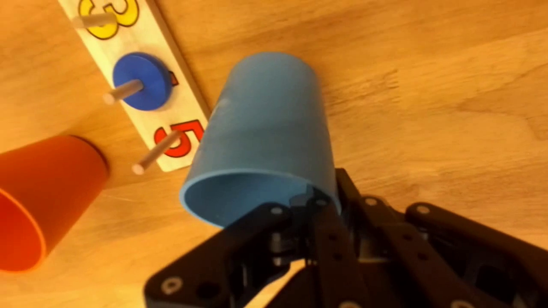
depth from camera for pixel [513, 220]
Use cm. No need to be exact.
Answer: Around 23 centimetres.
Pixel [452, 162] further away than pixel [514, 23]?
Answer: Yes.
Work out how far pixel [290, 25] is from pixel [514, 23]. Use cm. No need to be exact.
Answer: Around 13 centimetres.
